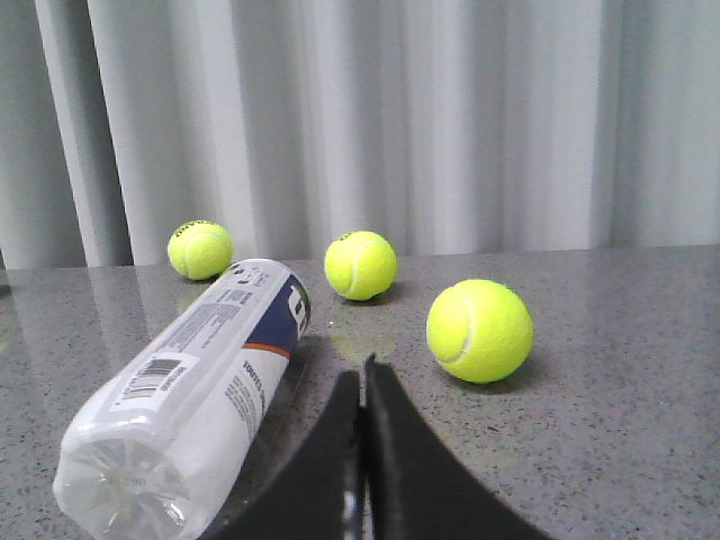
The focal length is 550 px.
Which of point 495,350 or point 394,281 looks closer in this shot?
point 495,350

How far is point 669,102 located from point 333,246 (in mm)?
412

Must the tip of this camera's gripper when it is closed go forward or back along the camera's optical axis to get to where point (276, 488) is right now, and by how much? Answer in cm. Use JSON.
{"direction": "back", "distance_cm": 4.4}

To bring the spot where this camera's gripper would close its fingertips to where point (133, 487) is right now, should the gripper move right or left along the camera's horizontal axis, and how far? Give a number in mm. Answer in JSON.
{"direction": "left", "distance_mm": 95}

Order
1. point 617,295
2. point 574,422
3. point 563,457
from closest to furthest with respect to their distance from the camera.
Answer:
point 563,457, point 574,422, point 617,295

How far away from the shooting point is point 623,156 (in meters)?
0.65

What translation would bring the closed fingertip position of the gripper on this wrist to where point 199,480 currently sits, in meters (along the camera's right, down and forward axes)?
(-0.067, 0.060, 0.112)

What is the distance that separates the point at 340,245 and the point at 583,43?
0.34 metres

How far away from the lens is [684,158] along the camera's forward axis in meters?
0.62

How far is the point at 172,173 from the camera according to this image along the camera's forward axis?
2.281 feet

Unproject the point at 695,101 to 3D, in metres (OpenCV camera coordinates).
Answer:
(0.367, -0.168, 0.604)

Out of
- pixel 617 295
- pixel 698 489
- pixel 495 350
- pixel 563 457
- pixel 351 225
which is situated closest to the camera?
pixel 698 489

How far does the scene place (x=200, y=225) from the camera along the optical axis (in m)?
0.61

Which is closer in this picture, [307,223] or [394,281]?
[394,281]

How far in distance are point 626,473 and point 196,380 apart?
8.22 inches

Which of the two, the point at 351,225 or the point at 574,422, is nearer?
the point at 574,422

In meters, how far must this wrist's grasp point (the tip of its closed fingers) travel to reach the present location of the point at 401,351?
0.30

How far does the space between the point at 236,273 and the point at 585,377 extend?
241 millimetres

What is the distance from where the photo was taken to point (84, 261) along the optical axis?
76.2 centimetres

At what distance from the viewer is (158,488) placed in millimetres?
230

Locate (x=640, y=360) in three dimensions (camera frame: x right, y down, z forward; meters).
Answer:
(0.192, 0.070, 0.377)

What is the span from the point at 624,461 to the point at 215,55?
0.56m

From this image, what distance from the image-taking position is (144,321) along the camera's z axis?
50.9 centimetres

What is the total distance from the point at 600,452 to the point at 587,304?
21.6cm

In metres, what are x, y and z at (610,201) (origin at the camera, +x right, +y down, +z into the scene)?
(0.295, -0.064, 0.648)

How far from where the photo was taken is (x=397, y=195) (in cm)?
67.9

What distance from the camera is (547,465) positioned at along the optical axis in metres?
0.28
